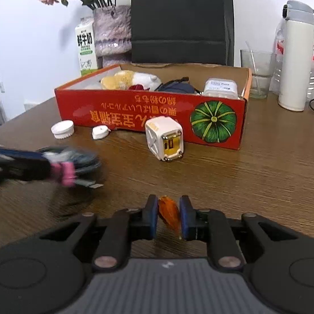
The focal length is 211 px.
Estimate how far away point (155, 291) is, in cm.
4.4
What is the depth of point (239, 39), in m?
0.47
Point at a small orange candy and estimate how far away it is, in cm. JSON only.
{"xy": [169, 215], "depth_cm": 13.2}
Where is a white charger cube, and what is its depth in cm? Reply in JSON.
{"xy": [164, 141], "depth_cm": 23.8}
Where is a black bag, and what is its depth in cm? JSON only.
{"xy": [182, 14], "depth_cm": 40.7}
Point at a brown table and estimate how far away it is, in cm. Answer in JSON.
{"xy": [281, 186], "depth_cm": 20.1}
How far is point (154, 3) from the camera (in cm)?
41.9
